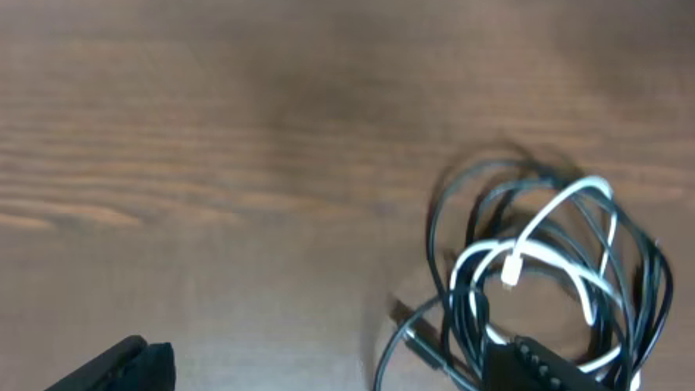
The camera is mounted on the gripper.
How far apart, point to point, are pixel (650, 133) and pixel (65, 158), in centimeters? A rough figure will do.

45

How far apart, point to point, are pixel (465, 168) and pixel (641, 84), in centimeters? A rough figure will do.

16

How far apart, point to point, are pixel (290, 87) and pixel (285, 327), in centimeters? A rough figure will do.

18

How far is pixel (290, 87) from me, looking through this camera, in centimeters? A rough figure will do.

36

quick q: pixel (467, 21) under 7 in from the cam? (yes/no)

no

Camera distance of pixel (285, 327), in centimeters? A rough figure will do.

33

